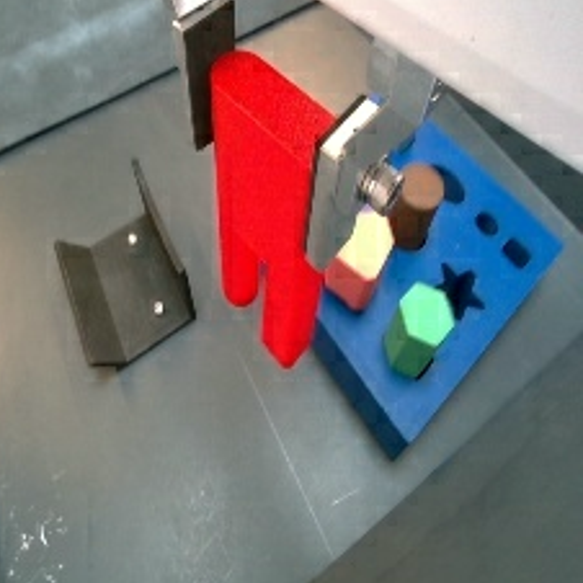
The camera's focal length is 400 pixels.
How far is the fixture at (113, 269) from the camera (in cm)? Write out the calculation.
Real size ≈ 10.7 cm
Edges: (67, 290), (166, 247)
Apparent size = sqrt((166 - 67)^2 + (290 - 247)^2) = 108 px
Depth = focal length * real size / apparent size = 400 * 10.7 / 108 = 39.6 cm
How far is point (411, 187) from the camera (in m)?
0.356
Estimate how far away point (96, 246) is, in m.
0.454
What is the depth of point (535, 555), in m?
0.260
